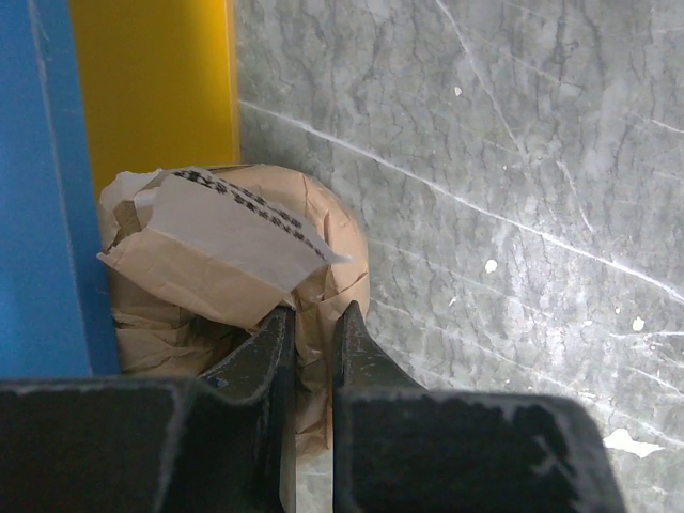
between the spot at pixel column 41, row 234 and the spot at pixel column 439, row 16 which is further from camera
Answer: spot at pixel column 439, row 16
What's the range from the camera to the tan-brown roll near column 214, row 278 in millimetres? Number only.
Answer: 112
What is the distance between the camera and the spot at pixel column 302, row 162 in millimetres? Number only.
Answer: 232
